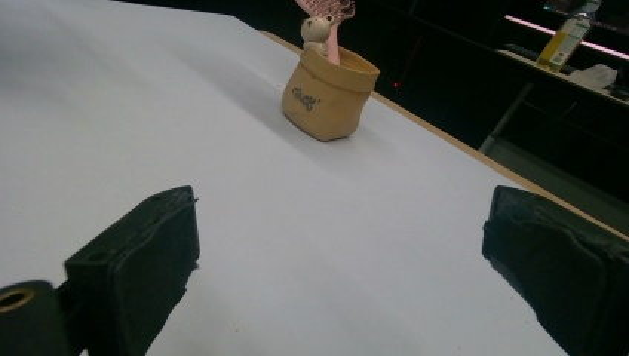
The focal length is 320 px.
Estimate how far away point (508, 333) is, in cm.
19.5
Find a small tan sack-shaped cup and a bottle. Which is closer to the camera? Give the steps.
Small tan sack-shaped cup: pixel (328, 89), depth: about 29.6 cm
Bottle: pixel (560, 48), depth: about 106.6 cm
Compare the depths: 29.6 < 106.6
Closer to the camera: small tan sack-shaped cup
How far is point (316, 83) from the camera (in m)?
0.300
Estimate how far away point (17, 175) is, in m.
0.179
